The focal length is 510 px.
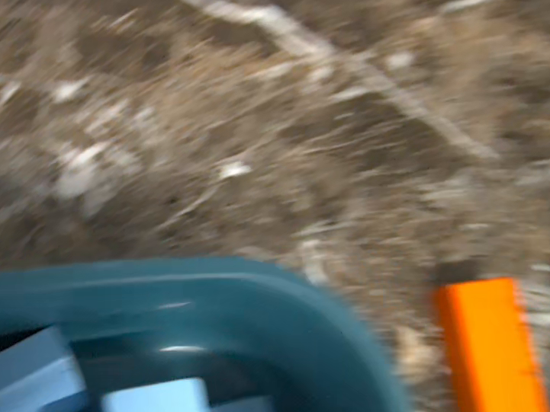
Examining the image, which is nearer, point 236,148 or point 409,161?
point 236,148

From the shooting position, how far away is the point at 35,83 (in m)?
0.20

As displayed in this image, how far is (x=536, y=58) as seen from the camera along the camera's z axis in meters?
0.31

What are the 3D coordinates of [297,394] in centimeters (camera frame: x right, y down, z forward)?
(0.7, 6.2, 17.9)

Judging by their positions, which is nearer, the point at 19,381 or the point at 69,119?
the point at 19,381

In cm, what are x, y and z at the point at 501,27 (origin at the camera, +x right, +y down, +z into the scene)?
(10.7, -8.0, 30.4)

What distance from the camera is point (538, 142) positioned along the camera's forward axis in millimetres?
291

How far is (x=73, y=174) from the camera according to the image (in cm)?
19.4

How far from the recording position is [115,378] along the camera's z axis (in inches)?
6.88

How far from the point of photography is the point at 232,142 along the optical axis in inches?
8.89

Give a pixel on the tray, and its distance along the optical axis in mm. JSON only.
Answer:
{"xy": [150, 288], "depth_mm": 134}

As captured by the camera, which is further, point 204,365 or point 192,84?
point 192,84

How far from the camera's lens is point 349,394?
15.5 cm

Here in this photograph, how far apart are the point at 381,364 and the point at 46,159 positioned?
0.14 m

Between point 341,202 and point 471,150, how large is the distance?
7.4cm

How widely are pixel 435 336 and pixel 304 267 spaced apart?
0.06 m

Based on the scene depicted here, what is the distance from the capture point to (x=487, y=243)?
26.1cm
